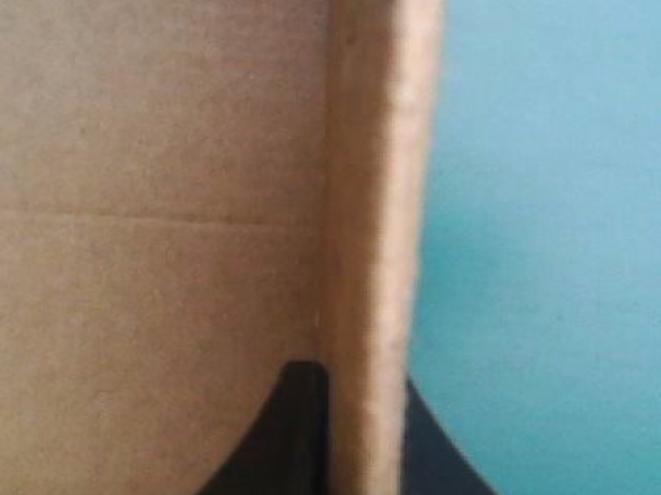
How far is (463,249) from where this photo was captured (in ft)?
0.579

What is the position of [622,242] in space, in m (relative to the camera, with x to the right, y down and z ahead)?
(0.067, -0.001, 0.177)

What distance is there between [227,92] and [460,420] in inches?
3.69

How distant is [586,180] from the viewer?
6.85 inches

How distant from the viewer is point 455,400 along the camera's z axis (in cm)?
18.4

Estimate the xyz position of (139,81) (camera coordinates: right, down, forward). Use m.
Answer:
(-0.040, -0.035, 0.163)

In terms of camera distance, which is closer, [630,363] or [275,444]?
[275,444]

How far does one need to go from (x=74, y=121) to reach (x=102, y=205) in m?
0.019

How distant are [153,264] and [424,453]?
0.097 m

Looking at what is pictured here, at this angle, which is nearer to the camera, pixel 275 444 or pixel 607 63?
pixel 275 444

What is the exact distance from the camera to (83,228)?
16.9 cm

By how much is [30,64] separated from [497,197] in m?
0.105

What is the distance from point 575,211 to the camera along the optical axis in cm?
17.5

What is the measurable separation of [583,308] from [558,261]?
1.3 cm

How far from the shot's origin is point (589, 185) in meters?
0.174

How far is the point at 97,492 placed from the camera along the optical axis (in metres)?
0.181

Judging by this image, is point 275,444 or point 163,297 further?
point 163,297

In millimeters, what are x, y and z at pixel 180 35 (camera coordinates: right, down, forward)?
(-31, -45, 160)

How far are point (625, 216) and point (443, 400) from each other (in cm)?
6.0

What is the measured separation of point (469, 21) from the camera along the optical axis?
16.6cm

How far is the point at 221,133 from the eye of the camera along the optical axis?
0.542ft
